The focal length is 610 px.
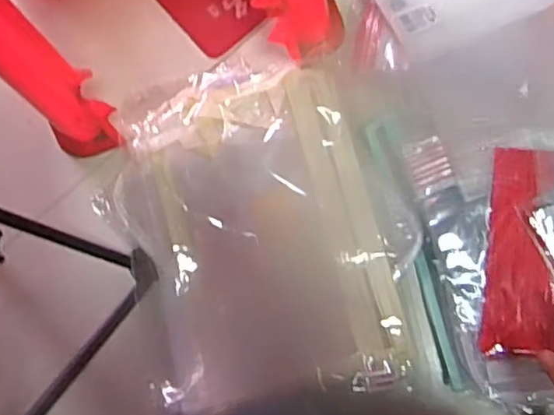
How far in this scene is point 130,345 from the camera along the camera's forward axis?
0.81 m

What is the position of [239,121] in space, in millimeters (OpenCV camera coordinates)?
(-44, -100, 710)

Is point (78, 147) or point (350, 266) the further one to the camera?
point (78, 147)

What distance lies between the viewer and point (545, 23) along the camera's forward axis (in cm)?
69.6

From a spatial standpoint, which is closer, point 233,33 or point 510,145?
point 510,145

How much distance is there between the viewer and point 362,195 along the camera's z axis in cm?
71.5

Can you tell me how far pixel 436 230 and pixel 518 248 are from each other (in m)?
0.09

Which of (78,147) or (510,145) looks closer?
(510,145)

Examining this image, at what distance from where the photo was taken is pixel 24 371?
0.79 metres

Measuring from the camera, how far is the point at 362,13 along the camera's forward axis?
0.76 m

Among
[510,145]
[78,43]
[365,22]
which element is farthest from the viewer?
[78,43]

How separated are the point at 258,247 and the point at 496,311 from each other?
276 mm

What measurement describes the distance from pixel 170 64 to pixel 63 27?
0.16 metres

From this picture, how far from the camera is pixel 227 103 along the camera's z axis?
2.315 feet

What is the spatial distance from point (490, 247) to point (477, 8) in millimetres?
292

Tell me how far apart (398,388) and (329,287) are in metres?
0.14

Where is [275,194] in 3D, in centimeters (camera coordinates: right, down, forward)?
(-0.1, -1.6, 71.1)

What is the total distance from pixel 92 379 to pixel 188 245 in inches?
9.07

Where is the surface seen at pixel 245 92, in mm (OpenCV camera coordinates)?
(-37, -135, 713)

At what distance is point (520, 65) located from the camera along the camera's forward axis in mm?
685

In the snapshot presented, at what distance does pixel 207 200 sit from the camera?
2.368 ft

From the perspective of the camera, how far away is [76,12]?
32.75 inches

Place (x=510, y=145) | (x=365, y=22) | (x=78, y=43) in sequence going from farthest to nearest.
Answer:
1. (x=78, y=43)
2. (x=365, y=22)
3. (x=510, y=145)
